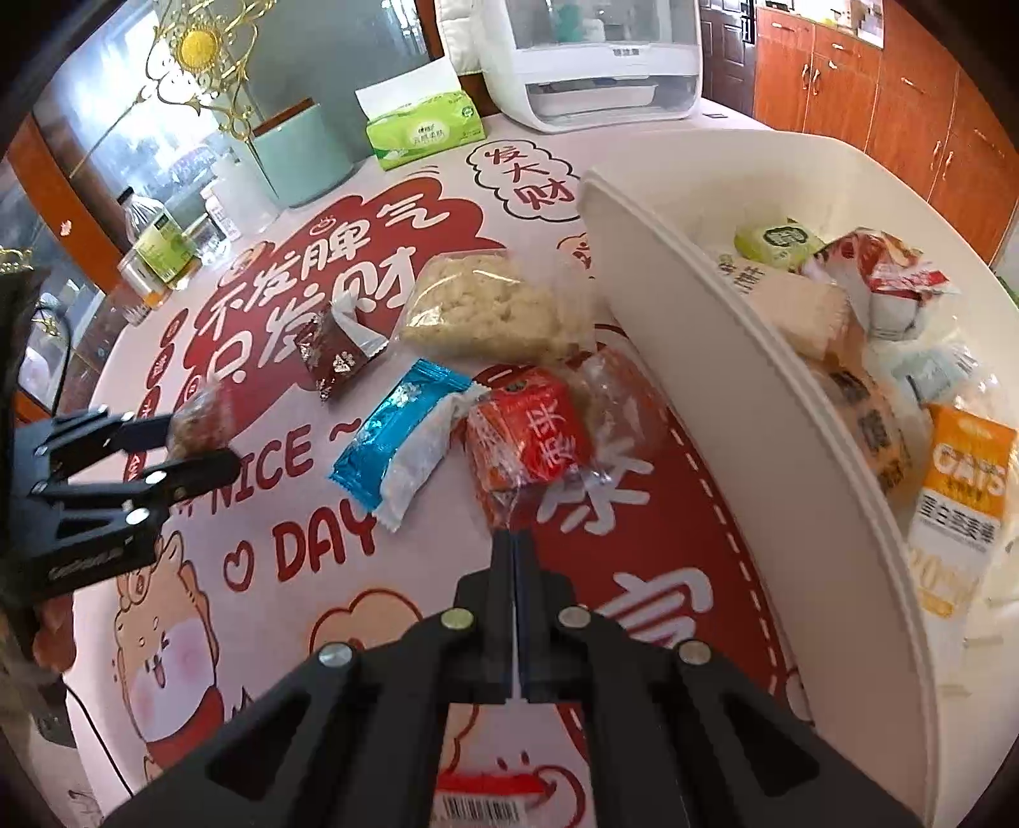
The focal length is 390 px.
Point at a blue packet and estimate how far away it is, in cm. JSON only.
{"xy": [398, 446], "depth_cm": 16.2}
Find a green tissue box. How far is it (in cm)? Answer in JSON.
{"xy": [444, 121], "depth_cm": 33.0}
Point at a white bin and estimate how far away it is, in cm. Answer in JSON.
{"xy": [822, 535], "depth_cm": 7.7}
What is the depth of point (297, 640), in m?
0.15
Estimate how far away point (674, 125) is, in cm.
33.0
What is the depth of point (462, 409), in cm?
16.9
